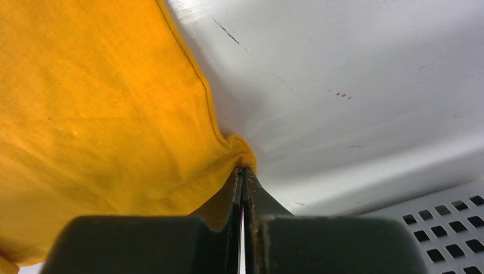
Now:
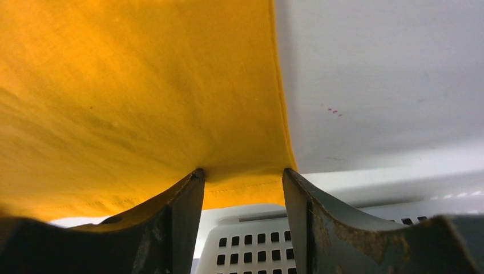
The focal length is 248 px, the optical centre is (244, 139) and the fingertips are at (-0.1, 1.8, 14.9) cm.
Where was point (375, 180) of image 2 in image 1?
[409, 165]
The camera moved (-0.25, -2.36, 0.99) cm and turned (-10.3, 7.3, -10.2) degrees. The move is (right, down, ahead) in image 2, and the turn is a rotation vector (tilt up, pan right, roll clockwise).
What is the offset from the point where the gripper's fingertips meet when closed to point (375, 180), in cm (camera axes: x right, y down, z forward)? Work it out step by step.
Same point in image 1: (409, 165)
Lens distortion: small
Corrected for the turn = (409, 165) rotated by (10.3, -7.3, 10.2) degrees = (363, 144)
Shift in y = 144 - 180 = -36 px
Pixels from centre = 144 - 139 = 5 px
Depth = (focal length · move down - pixels from centre · move ahead) / shift = (248 · (-2.36) - 5 · 0.99) / (-36) = (-585.28 - 4.95) / (-36) = -590.23 / (-36) = 16.4 cm
Right of the camera = (x - centre x) · depth / focal length = (375 - 244) · 16.4 / 248 = 8.7 cm
Down from the camera = (y - centre y) · depth / focal length = (180 - 139) · 16.4 / 248 = 2.7 cm
Offset = (right, down, depth) - fingertips = (8.7, 2.7, 16.4) - (-0.1, 1.8, 14.9) = (8.8, 0.9, 1.5) cm
If I closed now, would that point be between the fingertips? no
